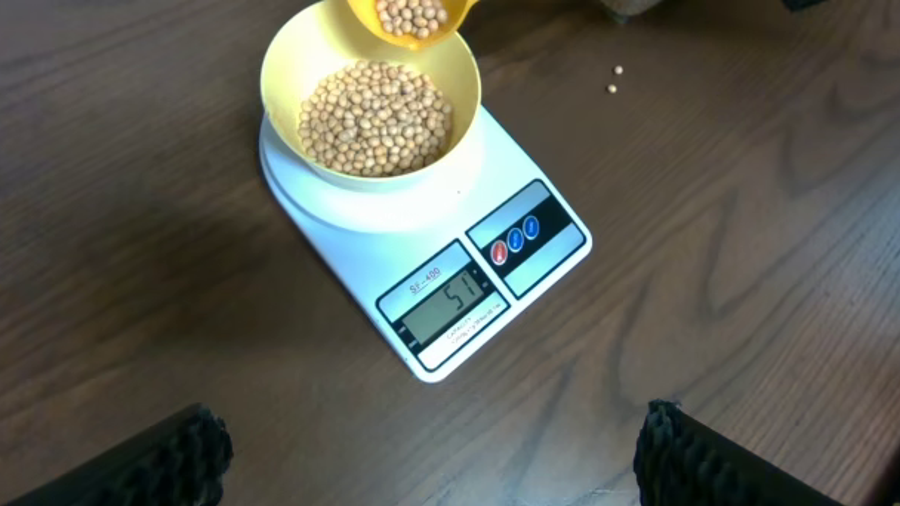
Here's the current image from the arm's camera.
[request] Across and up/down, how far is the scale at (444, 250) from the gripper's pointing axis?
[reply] 0.4 cm right / 5.1 cm down
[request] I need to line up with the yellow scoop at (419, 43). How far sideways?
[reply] 1.0 cm left
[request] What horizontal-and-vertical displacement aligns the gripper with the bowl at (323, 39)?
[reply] 6.8 cm left / 6.9 cm up
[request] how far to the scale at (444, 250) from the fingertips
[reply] ~21.1 cm
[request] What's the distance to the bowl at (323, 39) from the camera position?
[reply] ~28.2 cm
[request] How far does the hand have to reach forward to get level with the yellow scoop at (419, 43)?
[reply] ~21.9 cm
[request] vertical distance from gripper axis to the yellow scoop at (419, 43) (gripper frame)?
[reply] 6.7 cm up
